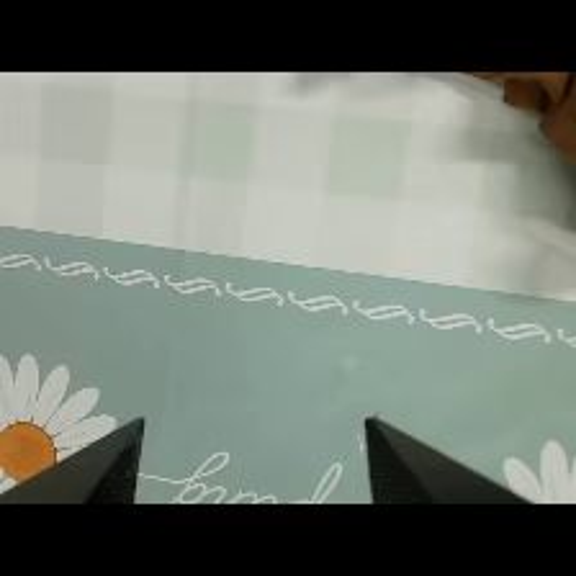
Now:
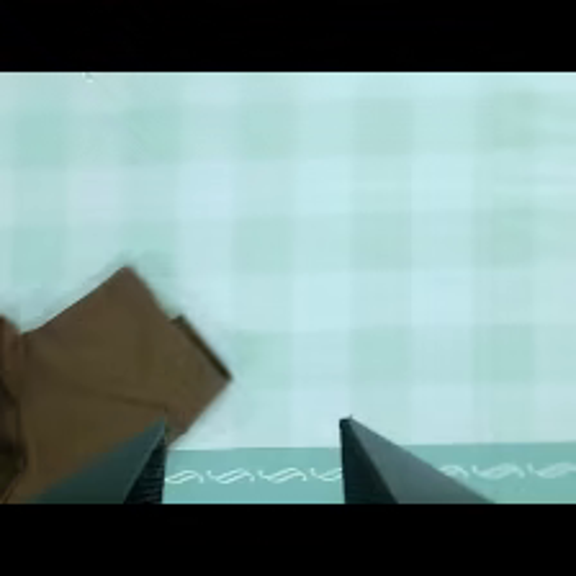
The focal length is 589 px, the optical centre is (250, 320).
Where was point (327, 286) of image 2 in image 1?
out of view
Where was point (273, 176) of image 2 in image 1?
out of view
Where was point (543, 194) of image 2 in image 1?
out of view
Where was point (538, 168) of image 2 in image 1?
out of view
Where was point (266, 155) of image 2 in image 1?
out of view
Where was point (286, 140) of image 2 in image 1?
out of view
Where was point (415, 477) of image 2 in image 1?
on the gripper
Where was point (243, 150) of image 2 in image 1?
out of view
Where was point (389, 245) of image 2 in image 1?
out of view
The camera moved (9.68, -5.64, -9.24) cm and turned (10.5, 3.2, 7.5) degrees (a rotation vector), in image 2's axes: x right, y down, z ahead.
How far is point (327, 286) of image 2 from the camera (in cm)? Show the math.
Same point in image 1: out of view, so can't triangulate
Estimated depth ≈ 41.3 cm
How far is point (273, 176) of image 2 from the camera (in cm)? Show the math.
Same point in image 1: out of view, so can't triangulate
Estimated depth ≈ 41.4 cm
